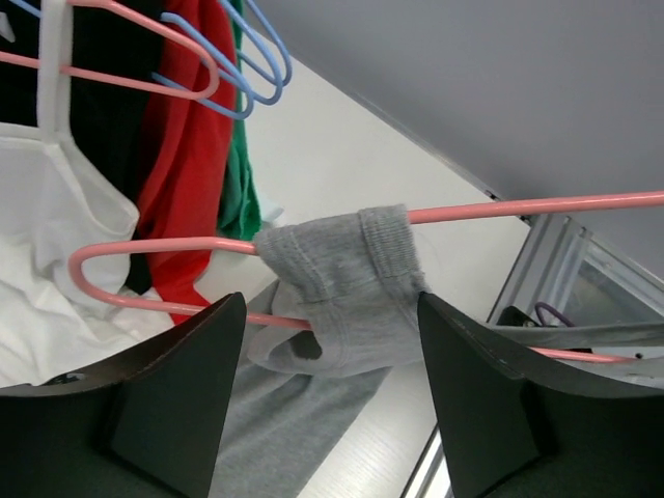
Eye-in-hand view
Camera distance of the spot at pixel (x=578, y=134)?
It's roughly 0.559m from the lens.
Is the spot at pixel (x=114, y=129) further away from the camera than the spot at pixel (x=583, y=21)? Answer yes or no.
no
From the camera's point of view, is the spot at pixel (x=378, y=88) more than 0.3m away? Answer yes or no.
yes
